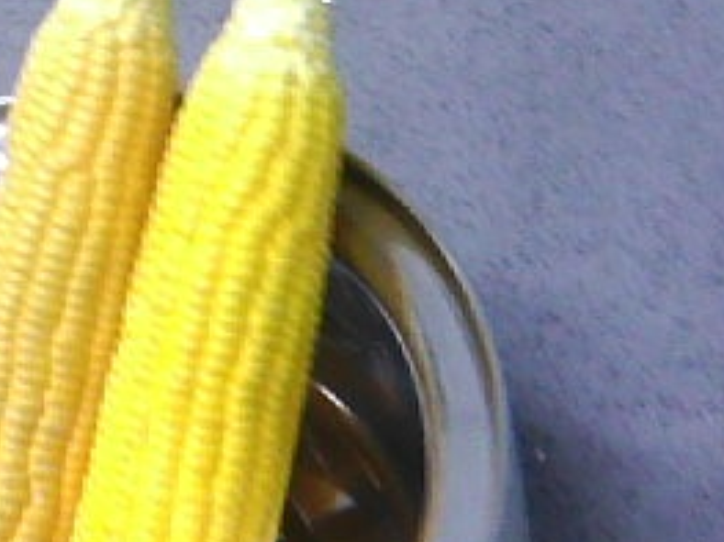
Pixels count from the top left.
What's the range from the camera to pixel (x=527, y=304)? The z-distance from the camera to pixel (x=527, y=304) is 19.5in.
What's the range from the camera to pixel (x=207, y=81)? The z-distance from the camera to pixel (x=207, y=81) is 13.0in.
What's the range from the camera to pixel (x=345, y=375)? The z-distance from the camera to pixel (x=345, y=375) is 14.5in.
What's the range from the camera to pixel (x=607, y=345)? The z-distance from the camera to pixel (x=607, y=345) is 18.8in.
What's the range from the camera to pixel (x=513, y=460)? The z-distance from the camera to pixel (x=513, y=460) is 11.8in.
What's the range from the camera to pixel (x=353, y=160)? The z-distance from the camera to pixel (x=353, y=160) is 13.9in.
